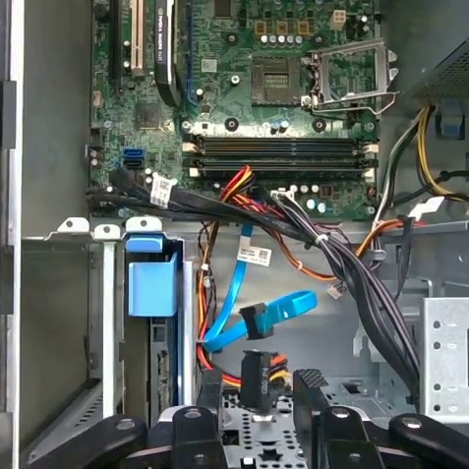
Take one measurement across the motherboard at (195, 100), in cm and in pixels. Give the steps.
True size ≈ 23.8 cm
Edges: (92, 96), (378, 109)
Size in the image = √((378 - 92)² + (109 - 96)²) = 286 px
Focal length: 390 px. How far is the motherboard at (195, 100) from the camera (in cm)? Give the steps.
Depth = focal length · true size / size in the image = 390 · 23.8 / 286 = 32.5 cm
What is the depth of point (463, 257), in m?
0.212
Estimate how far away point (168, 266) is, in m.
0.190
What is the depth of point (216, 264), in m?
0.341
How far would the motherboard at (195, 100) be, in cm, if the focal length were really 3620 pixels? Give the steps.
Depth = focal length · true size / size in the image = 3620 · 23.8 / 286 = 301.2 cm
